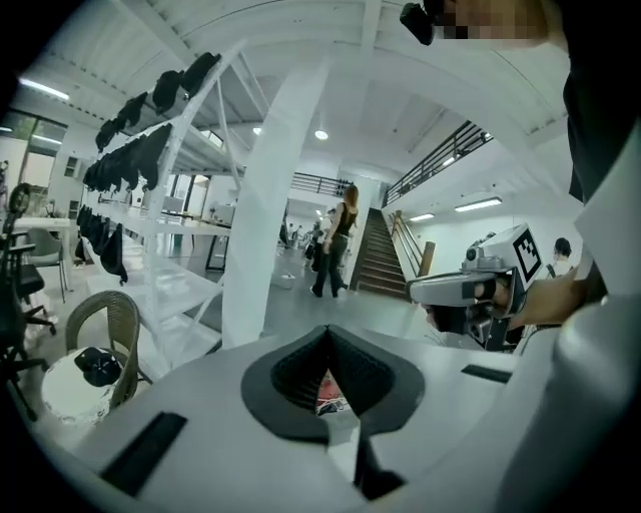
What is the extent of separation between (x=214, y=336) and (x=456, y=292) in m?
1.431

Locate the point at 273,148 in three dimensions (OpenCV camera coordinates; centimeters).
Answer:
(-29.1, -62.4, 76.3)

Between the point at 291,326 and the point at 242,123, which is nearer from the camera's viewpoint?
the point at 242,123

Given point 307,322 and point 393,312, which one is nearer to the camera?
point 307,322

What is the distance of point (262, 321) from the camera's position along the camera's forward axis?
42.72 inches

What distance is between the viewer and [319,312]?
5.447 feet

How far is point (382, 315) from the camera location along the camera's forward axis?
191.7cm

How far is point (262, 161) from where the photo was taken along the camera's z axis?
0.770 metres

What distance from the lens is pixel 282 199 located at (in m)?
0.965

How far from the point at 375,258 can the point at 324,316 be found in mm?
2491

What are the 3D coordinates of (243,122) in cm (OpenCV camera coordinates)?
(-59.8, -99.4, 84.6)

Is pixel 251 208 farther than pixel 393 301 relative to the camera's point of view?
No

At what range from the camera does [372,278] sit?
3092 mm

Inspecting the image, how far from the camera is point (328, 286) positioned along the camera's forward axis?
8.740ft

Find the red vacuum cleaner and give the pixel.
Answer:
(328, 393)

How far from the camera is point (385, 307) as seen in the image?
2.230 m

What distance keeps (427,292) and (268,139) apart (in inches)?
41.37

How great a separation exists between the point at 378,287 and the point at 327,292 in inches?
46.86
